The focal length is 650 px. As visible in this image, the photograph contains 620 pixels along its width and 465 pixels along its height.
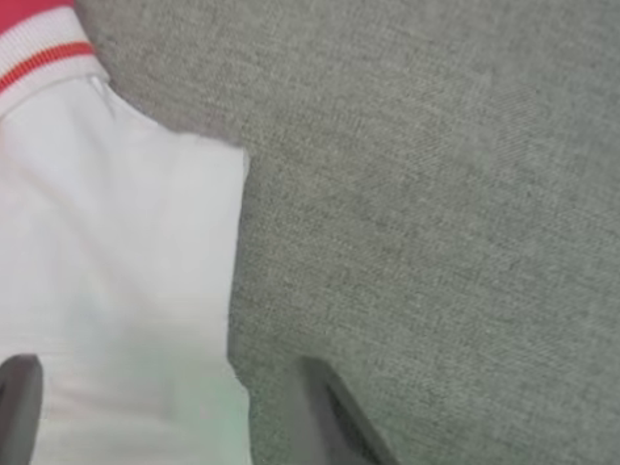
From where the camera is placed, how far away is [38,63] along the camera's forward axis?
0.153m

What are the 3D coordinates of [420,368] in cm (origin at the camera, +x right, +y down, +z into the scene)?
(2.5, 3.2, 16.0)

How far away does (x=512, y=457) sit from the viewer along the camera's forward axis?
0.159 metres

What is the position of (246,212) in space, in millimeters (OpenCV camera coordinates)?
(-15, -5, 161)

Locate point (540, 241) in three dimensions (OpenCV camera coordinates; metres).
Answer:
(0.053, 0.002, 0.171)

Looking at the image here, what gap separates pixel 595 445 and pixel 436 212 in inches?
2.48

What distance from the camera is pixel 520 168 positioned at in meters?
0.174

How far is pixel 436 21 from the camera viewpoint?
18.0cm

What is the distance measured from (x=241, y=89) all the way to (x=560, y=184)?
3.16 inches

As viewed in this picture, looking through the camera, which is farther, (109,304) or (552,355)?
(552,355)

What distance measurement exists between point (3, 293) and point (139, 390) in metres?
0.039

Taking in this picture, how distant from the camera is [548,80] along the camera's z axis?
18.1 centimetres

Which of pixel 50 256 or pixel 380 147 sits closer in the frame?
pixel 50 256

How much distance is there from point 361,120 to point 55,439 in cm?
10.6

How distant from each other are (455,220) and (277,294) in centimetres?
4.6

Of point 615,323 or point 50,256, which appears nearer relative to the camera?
point 50,256

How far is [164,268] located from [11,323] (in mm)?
38

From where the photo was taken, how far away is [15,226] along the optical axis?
0.142 meters

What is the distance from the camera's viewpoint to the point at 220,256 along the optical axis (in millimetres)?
149

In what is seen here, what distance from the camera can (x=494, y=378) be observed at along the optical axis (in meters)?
0.162

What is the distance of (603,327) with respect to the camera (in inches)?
6.63
